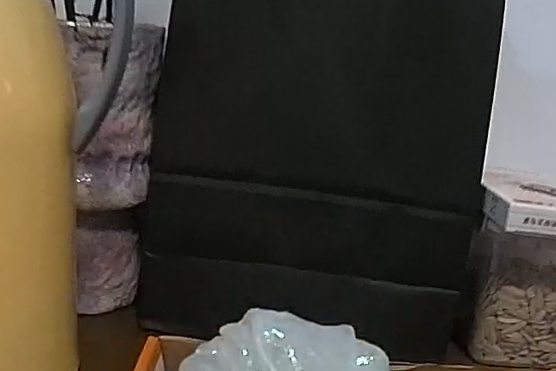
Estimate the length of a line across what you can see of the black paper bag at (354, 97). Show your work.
True size ≈ 24.9 cm
Edge pixels: (162, 75), (489, 114)
Size in pixels = √((489 − 162)² + (114 − 75)²) = 329 px
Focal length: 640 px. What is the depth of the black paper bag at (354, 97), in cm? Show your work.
Distance from the camera = focal length × true size / size in pixels = 640 × 24.9 / 329 = 48.4 cm
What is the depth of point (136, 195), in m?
0.496
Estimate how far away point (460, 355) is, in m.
0.524
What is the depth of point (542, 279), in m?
0.490
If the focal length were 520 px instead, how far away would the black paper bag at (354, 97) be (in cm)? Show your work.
Distance from the camera = focal length × true size / size in pixels = 520 × 24.9 / 329 = 39.4 cm
